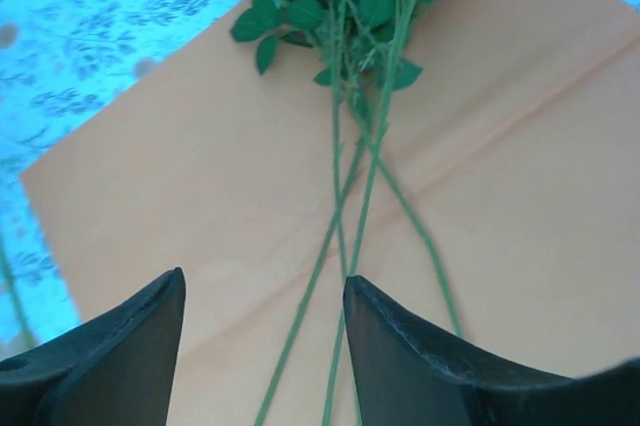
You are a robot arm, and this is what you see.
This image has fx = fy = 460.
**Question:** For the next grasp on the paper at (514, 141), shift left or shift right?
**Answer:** right

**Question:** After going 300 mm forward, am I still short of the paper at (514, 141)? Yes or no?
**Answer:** No

